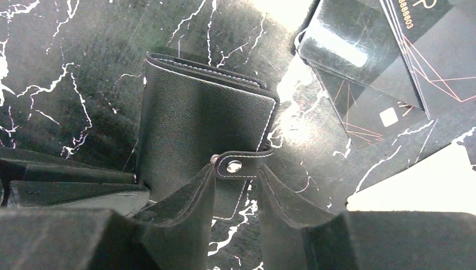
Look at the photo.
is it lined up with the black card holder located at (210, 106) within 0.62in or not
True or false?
False
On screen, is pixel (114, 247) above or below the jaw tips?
Below
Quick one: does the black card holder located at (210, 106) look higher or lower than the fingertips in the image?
Higher
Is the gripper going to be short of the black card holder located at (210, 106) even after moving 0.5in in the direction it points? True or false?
True
